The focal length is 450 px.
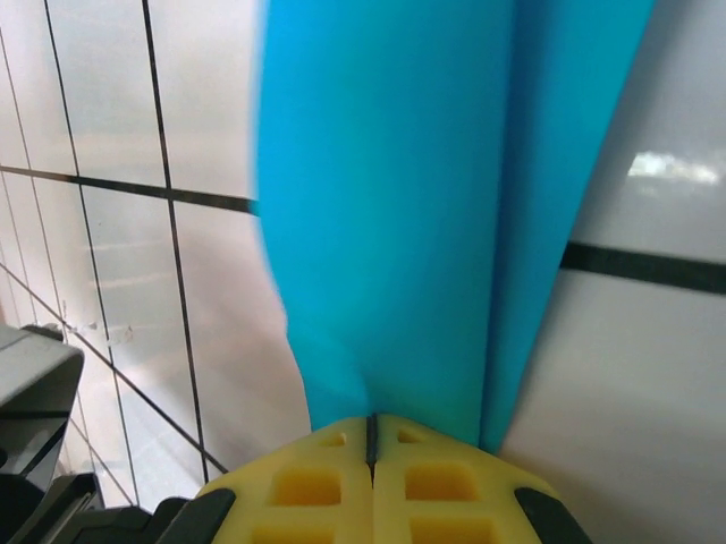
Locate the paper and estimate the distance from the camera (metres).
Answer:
(397, 204), 0.077 metres

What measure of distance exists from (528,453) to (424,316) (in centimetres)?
2.8

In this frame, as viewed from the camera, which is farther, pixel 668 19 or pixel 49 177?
pixel 49 177

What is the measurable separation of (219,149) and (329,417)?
7.5cm

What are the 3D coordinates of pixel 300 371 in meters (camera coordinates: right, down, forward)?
(-0.015, 0.023, 0.110)

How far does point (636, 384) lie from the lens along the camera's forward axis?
0.06m

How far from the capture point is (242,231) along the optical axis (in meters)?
0.12

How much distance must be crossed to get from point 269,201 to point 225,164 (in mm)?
27

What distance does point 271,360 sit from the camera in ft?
0.41

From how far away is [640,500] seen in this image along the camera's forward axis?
6.3cm

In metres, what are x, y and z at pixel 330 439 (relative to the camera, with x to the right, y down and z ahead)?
(-0.006, 0.029, 0.079)

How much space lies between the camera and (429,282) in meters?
0.08

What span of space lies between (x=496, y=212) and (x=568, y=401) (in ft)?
0.10

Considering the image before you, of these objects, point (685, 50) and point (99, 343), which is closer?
point (685, 50)

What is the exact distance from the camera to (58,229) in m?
0.26

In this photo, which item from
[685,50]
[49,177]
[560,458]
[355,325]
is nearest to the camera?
[685,50]

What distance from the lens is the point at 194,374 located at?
16.4 cm

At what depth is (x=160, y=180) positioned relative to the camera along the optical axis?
15.0cm
